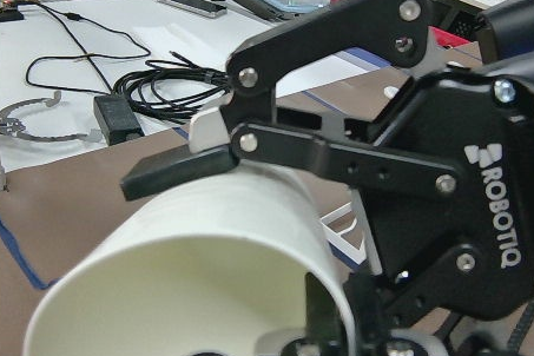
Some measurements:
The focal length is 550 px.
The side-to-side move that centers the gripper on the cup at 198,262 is 2.0 inches left.
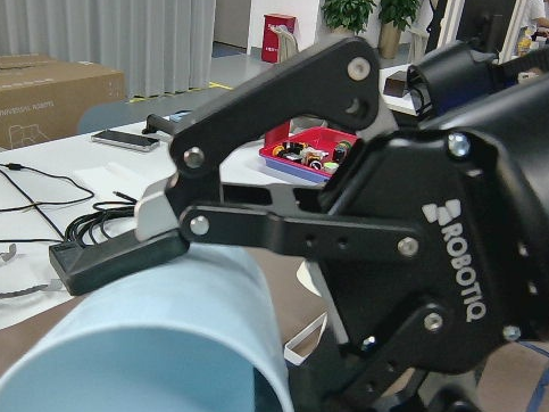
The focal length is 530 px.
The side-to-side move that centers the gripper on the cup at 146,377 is 1.9 inches left.
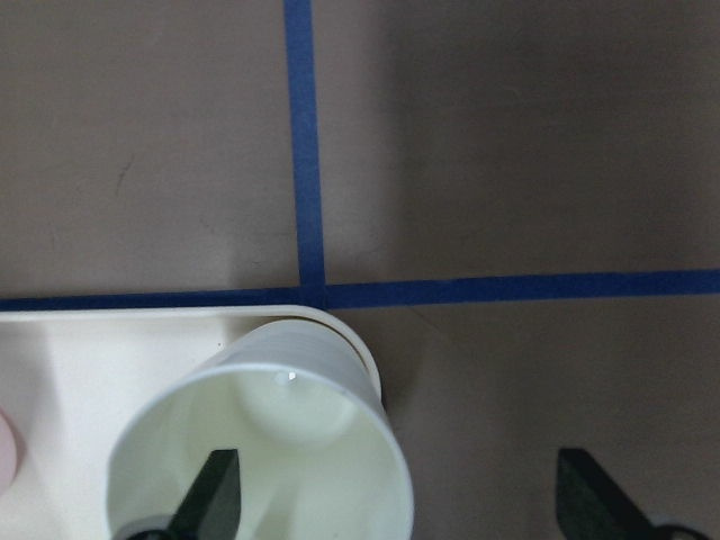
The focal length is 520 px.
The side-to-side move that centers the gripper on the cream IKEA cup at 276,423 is 1.9 inches left.
